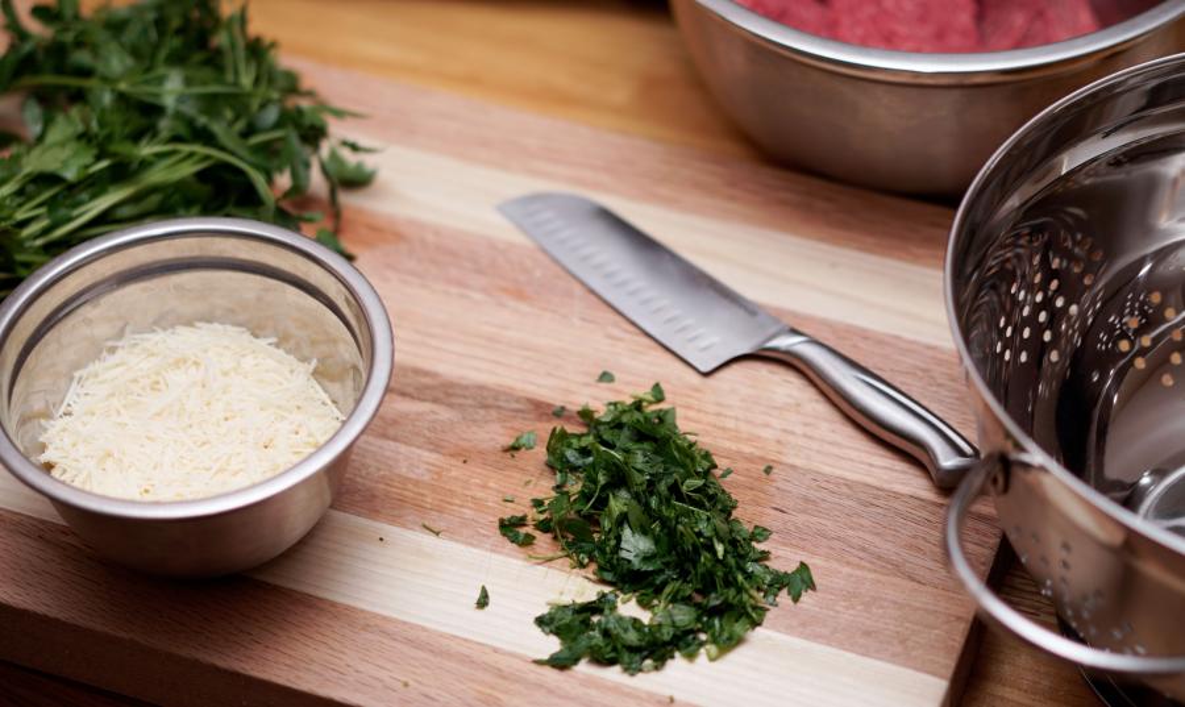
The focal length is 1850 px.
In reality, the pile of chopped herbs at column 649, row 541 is 3.9 inches wide.
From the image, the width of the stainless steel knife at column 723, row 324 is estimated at 1.6 inches.
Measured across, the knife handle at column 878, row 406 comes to 0.9 inches.
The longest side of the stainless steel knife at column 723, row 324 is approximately 10.2 inches.
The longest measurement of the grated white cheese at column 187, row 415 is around 4.9 inches.
